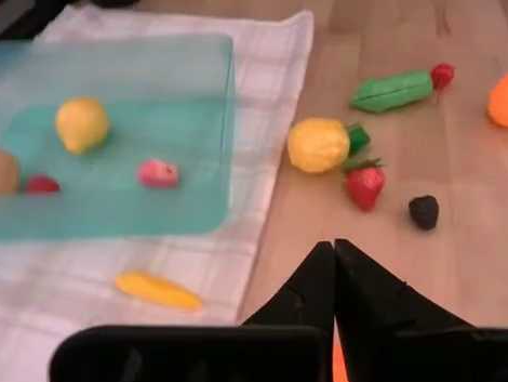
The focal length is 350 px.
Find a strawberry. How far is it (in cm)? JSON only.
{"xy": [364, 173], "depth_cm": 28.0}
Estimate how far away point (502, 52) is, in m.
0.42
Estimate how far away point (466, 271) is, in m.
0.26
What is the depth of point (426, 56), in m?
0.42
